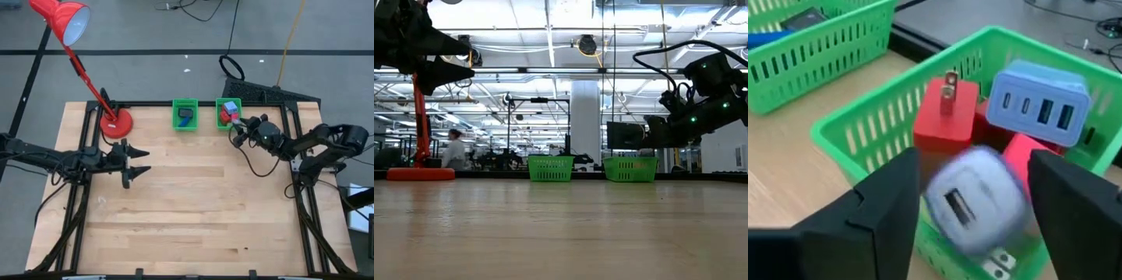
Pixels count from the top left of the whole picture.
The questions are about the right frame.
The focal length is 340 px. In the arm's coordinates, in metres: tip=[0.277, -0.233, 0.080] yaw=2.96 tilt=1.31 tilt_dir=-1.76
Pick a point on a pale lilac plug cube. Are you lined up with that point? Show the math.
Pale lilac plug cube: pixel (969, 196)
Spot straight below the gripper: (969, 201)
Error right in the image ~ 0.001 m
Error up in the image ~ 0.002 m
Image right, in the arm's axes = (cos(yaw), sin(yaw)) = (cos(2.96), sin(2.96)) = (-0.984, 0.181)
Image up, in the arm's axes = (-sin(yaw), cos(yaw)) = (-0.181, -0.984)
Move = error right * image right + error up * image up = 0.001 * (-0.984, 0.181) + 0.002 * (-0.181, -0.984) = (-0.001, -0.002) m
Target = tip + move = (0.277, -0.233) + (-0.001, -0.002) = (0.276, -0.235) m
Length of the move = sqrt((-0.001)**2 + (-0.002)**2) = 0.002 m
Lined up (within 0.02 m)? 0.002 < 0.02, so yes
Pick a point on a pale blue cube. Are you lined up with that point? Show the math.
Pale blue cube: pixel (1039, 106)
Spot straight below the gripper: (969, 201)
Error right in the image ~ 0.038 m
Error up in the image ~ 0.055 m
Image right, in the arm's axes = (cos(yaw), sin(yaw)) = (cos(2.96), sin(2.96)) = (-0.984, 0.181)
Image up, in the arm's axes = (-sin(yaw), cos(yaw)) = (-0.181, -0.984)
Move = error right * image right + error up * image up = 0.038 * (-0.984, 0.181) + 0.055 * (-0.181, -0.984) = (-0.047, -0.047) m
Target = tip + move = (0.277, -0.233) + (-0.047, -0.047) = (0.230, -0.280) m
Length of the move = sqrt((-0.047)**2 + (-0.047)**2) = 0.066 m
Lined up (within 0.02 m)? 0.066 >= 0.02, so no
